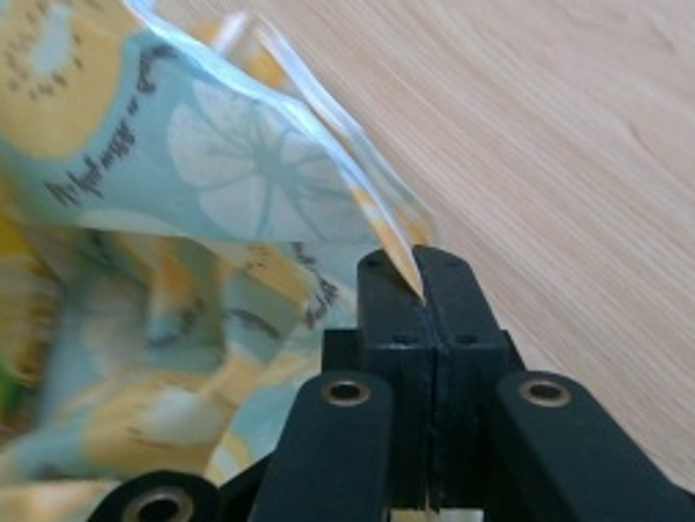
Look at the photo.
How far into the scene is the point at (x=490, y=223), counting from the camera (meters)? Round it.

0.20 metres

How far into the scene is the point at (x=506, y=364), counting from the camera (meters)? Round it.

0.08 metres

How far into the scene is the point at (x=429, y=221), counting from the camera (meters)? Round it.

0.20 metres

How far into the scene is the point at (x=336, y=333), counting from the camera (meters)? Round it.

0.09 metres

